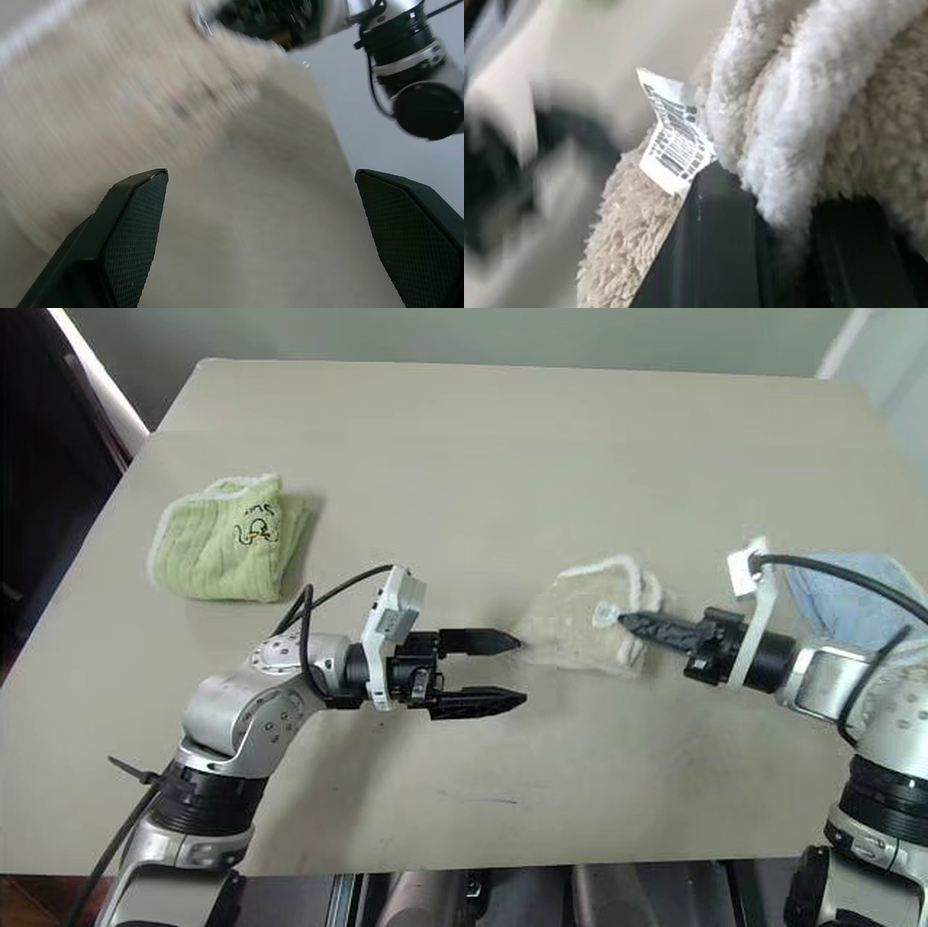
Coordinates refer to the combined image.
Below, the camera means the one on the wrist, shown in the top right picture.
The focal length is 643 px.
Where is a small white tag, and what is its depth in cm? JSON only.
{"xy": [676, 139], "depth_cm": 11.7}
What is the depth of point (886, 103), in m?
0.07
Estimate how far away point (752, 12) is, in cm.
7.6
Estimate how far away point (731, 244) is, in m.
0.07
